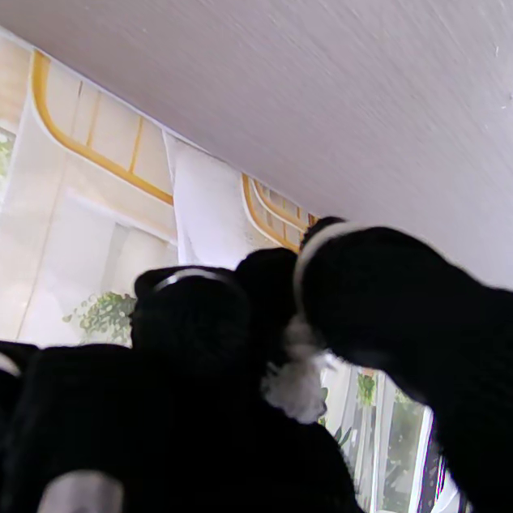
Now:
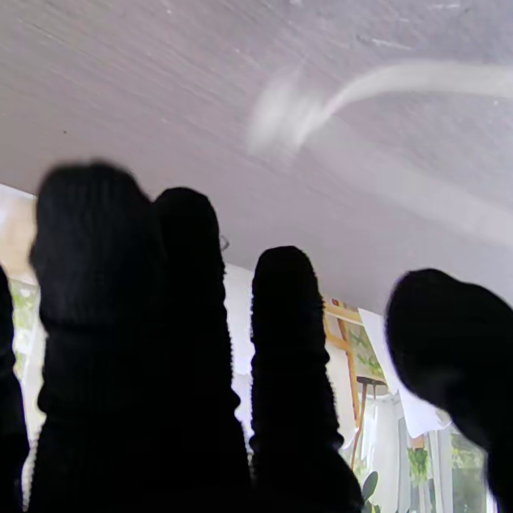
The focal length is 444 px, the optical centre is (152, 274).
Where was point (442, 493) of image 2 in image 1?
[381, 423]
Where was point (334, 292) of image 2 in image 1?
[311, 199]
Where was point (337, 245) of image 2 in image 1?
[324, 126]
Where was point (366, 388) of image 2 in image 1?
hidden
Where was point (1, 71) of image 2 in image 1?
out of view
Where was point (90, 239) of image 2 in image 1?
moved
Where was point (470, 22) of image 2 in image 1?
out of view
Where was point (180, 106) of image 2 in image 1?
out of view
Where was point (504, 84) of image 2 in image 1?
out of view
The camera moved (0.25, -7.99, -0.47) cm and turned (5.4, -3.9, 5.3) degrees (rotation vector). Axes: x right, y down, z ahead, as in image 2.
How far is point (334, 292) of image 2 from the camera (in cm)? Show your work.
Match in image 1: (311, 199)
Lens distortion: small
With the camera's turn undone = (311, 199) rotated by (-5.4, 3.9, -5.3) degrees = (338, 224)
Disparity in y = 224 − 292 = -68 px
Pixels from centre = 224 − 274 = -50 px
Depth = (focal length × move down − pixels from centre × move ahead) / disparity = (444 × (-7.99) − (-50) × (-0.47)) / (-68) = (-3547.56 − 23.5) / (-68) = -3571.06 / (-68) = 52.5 cm
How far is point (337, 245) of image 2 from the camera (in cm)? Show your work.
Match in image 1: (324, 126)
Lens distortion: small
With the camera's turn undone = (324, 126) rotated by (-5.4, 3.9, -5.3) degrees = (342, 151)
Disparity in y = 151 − 245 = -94 px
Pixels from centre = 151 − 274 = -123 px
Depth = (focal length × move down − pixels from centre × move ahead) / disparity = (444 × (-7.99) − (-123) × (-0.47)) / (-94) = (-3547.56 − 57.81) / (-94) = -3605.37 / (-94) = 38.4 cm
